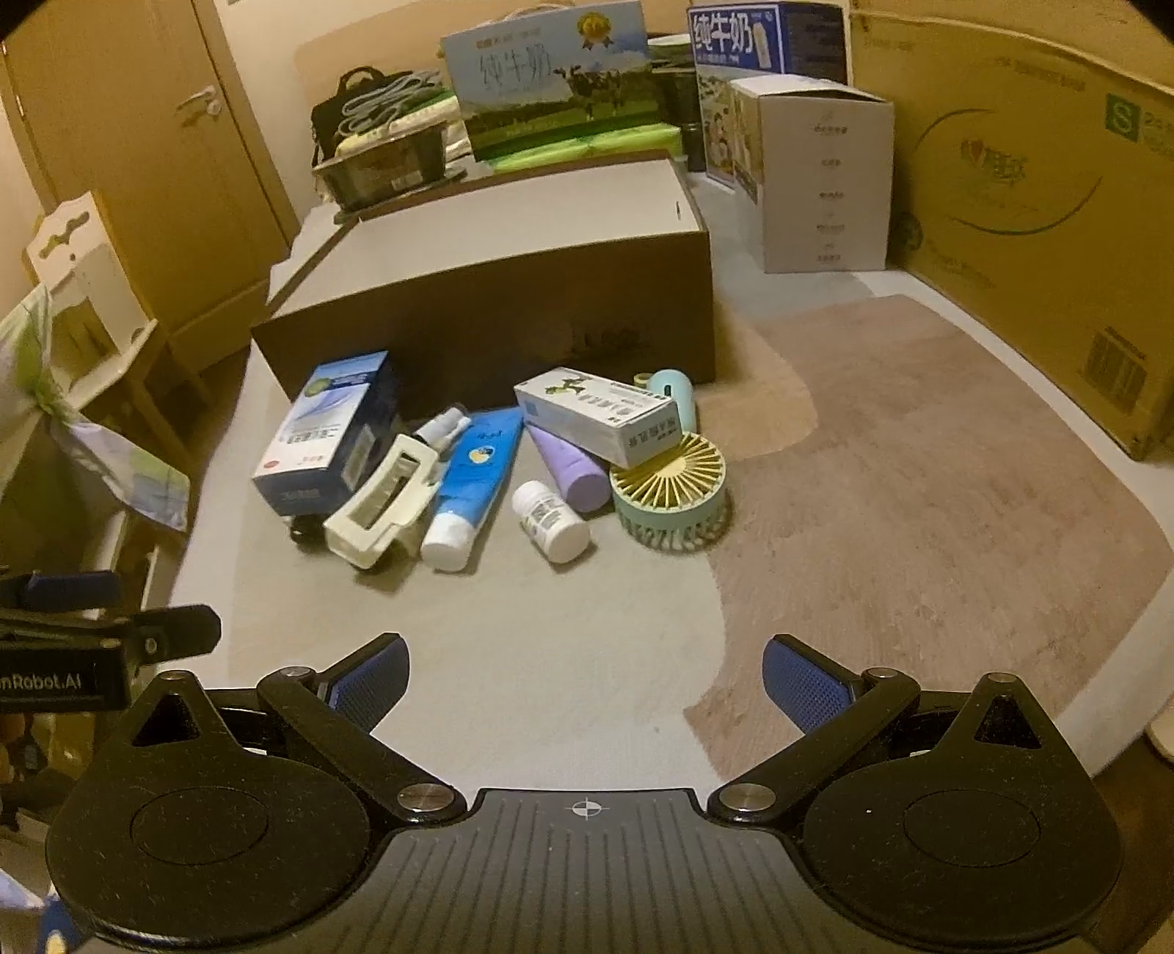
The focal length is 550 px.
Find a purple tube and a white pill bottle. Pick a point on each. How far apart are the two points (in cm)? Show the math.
Purple tube: at (573, 470), depth: about 31.0 cm
White pill bottle: at (551, 522), depth: about 29.3 cm
Difference in the image plane: about 3.1 cm
Depth difference = 31.0 - 29.3 = 1.7 cm
Straight-line distance = sqrt(difference in the image plane^2 + depth difference^2) = sqrt(3.1^2 + 1.7^2) = 3.5 cm
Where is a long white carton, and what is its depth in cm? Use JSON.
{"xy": [595, 415], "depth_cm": 28.7}
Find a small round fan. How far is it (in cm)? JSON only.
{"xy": [672, 492], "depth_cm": 28.5}
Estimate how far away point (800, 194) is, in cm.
41.5
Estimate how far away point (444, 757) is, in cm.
24.2
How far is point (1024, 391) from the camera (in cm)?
32.4
